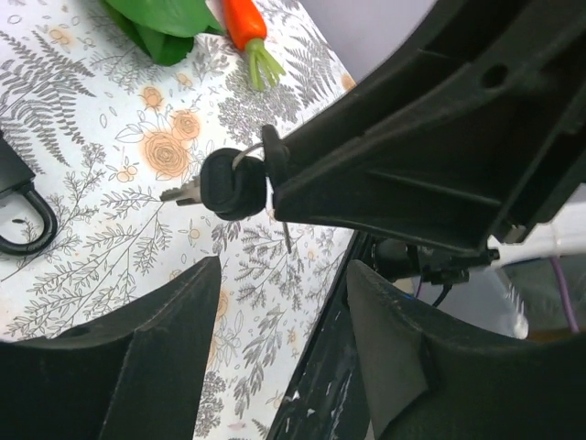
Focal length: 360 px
Camera distance of the spot at pixel (138, 141) (inches)? Round it. Number only.
12
What's the distance from my viewpoint to the spot at pixel (570, 40) (inches)? Round it. Number only.
4
Is the camera closer to the spot at pixel (170, 163) than to the spot at pixel (436, 354)?
no
Need depth of the spot at pixel (509, 140) from the camera. Use inches. Round it. Number only.
5
